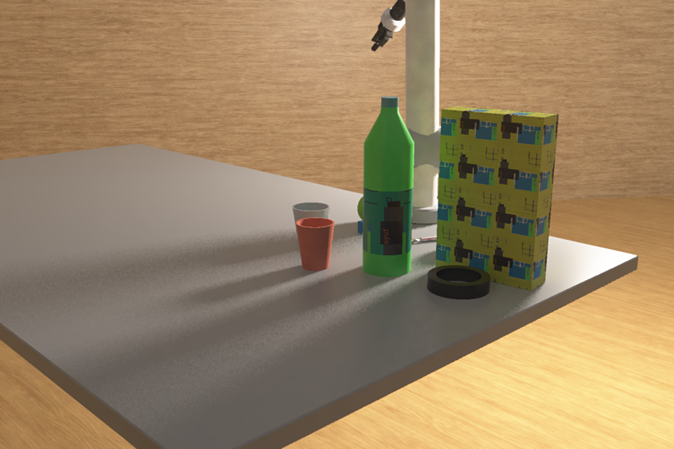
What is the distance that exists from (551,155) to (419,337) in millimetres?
392

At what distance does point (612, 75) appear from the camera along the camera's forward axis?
4931mm

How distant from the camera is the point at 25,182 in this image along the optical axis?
2.069 metres

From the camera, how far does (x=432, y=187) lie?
1.638m

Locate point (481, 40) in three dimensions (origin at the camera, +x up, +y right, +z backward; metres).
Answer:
(1.190, 0.936, -4.710)

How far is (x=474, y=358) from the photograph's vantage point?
268.1 cm

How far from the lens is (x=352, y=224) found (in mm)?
1635

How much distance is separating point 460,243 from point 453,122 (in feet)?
0.702

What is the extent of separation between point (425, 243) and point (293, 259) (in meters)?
0.286

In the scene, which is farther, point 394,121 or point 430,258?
point 430,258

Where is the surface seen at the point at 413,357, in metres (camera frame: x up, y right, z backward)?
(-0.179, 0.102, -0.979)

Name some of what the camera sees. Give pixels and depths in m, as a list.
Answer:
- bottle (387, 194): 1.252 m
- cup (315, 242): 1.301 m

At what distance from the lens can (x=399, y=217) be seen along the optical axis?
126.7 centimetres

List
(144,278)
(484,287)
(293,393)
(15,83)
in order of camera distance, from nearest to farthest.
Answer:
(293,393) → (484,287) → (144,278) → (15,83)

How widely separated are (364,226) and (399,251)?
0.257ft

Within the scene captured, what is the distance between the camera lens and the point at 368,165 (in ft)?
4.131

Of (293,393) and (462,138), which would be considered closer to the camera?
(293,393)

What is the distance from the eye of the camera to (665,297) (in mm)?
3277
